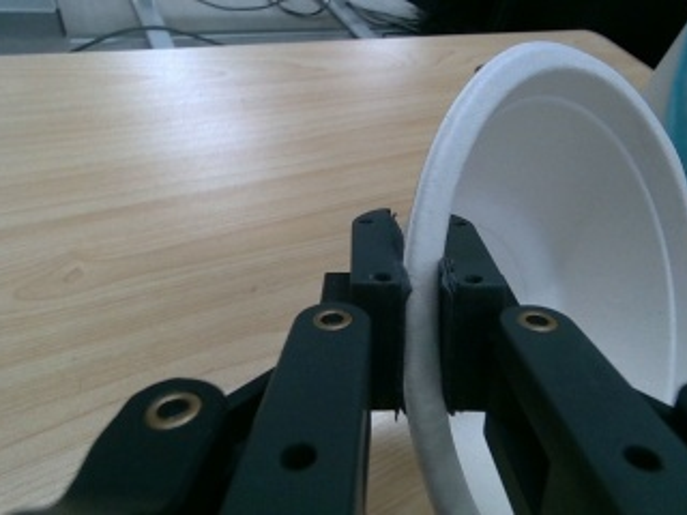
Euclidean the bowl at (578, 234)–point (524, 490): 14.5 cm
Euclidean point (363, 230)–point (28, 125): 27.0 cm
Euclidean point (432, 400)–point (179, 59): 35.8 cm
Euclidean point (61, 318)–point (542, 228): 21.1 cm
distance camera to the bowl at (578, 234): 18.5 cm
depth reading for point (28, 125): 28.9 cm
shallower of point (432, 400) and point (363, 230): Point (432, 400)
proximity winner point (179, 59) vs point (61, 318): Point (61, 318)
